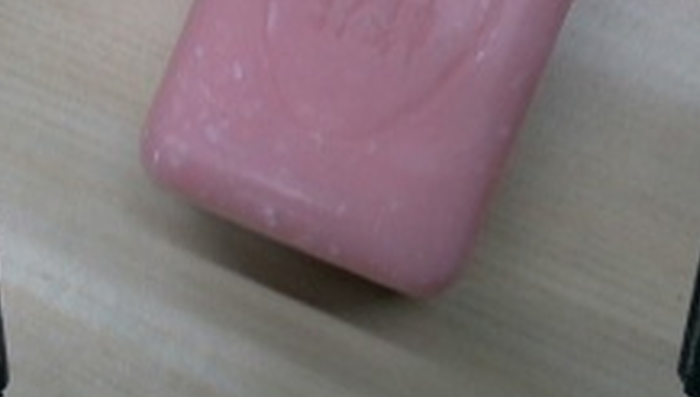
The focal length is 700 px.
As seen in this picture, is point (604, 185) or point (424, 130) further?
point (604, 185)

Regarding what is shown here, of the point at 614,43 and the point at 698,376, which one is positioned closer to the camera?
the point at 698,376

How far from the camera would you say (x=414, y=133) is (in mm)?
101

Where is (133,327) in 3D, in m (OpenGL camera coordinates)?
(-0.042, -0.025, -0.132)

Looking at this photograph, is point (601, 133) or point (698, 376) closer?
point (698, 376)

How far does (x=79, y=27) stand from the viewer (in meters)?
0.13

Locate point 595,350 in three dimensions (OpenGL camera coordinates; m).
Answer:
(0.044, -0.027, -0.131)

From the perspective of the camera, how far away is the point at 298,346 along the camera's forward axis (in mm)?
132

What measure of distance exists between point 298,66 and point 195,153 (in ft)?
0.07

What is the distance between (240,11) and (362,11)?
18mm

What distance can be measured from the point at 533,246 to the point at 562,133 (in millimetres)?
21

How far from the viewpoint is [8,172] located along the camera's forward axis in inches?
5.21

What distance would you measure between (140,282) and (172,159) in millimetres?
39

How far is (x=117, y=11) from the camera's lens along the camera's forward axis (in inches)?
5.19

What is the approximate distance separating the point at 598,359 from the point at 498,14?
6.7cm

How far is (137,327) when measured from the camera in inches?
5.20

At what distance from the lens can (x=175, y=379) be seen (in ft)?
0.43

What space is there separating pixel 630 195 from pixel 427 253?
0.160 feet

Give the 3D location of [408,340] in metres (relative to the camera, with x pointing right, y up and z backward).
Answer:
(0.010, -0.026, -0.131)

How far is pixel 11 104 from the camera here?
0.13 meters

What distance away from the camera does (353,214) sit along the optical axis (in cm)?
10.2
